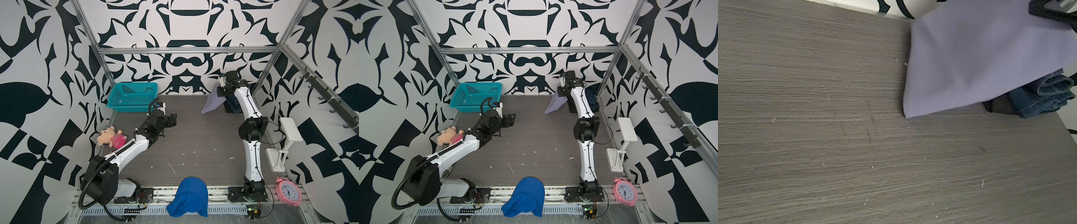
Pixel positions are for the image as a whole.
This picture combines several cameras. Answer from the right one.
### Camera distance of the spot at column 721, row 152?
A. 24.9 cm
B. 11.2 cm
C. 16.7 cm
A. 24.9 cm

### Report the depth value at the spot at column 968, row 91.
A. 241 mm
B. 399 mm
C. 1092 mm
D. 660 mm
B. 399 mm

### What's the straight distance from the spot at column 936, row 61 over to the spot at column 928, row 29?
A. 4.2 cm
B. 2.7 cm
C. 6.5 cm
C. 6.5 cm

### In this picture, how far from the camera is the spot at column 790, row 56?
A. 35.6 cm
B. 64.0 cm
A. 35.6 cm

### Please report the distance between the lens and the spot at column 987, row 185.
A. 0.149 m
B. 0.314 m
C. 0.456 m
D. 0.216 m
C. 0.456 m

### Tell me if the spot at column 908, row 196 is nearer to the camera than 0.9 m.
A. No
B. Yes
B. Yes

